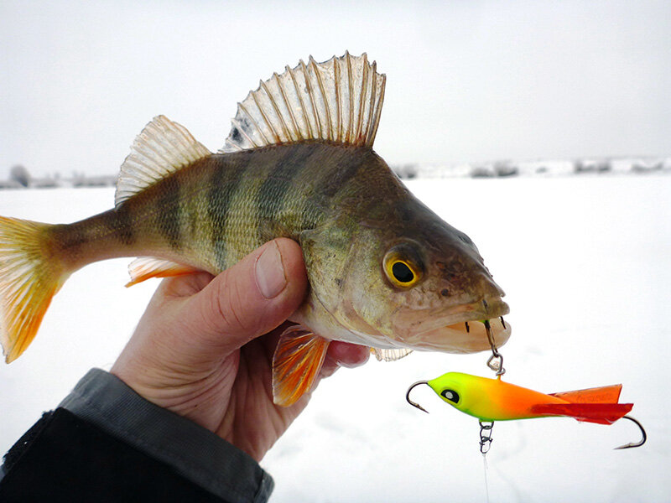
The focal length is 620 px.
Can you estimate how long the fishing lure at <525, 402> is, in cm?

About 7.6 cm

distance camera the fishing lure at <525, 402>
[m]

About 0.199 m

